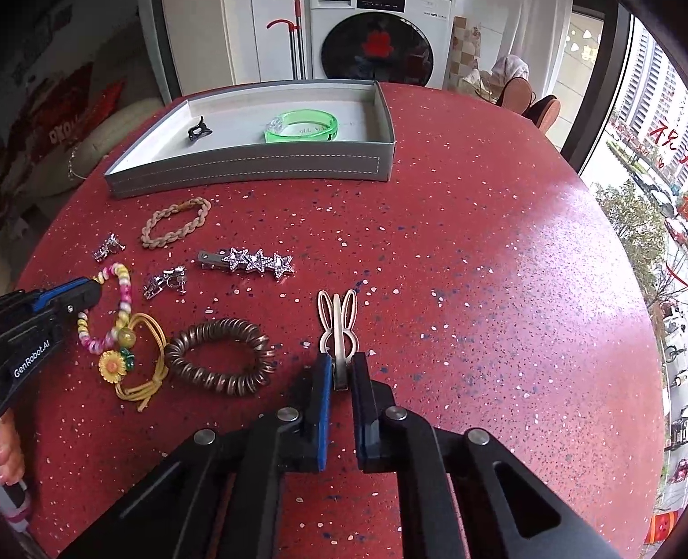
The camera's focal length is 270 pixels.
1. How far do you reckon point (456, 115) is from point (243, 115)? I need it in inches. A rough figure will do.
12 in
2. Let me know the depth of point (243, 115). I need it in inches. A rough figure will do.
12 in
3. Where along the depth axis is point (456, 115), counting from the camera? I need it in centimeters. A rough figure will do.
33 cm
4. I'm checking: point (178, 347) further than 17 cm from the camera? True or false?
false
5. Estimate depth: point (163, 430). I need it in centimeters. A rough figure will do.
10 cm
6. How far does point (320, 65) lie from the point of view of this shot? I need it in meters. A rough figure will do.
0.95 m
